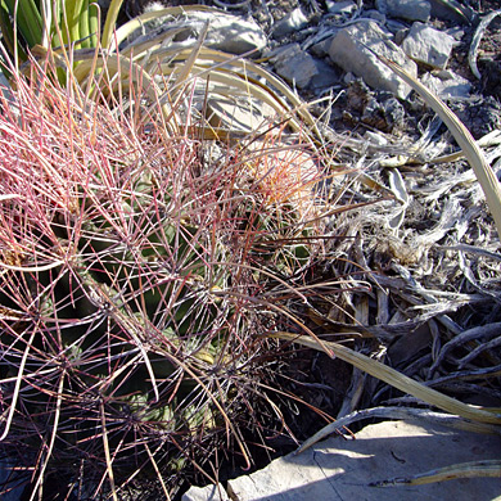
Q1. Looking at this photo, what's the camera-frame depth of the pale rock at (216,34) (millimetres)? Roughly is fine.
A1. 652 millimeters

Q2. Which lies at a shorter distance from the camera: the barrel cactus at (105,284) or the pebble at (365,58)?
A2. the barrel cactus

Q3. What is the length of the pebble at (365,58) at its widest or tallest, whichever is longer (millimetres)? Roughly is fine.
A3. 86 millimeters

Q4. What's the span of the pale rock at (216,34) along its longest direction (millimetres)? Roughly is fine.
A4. 128 millimeters

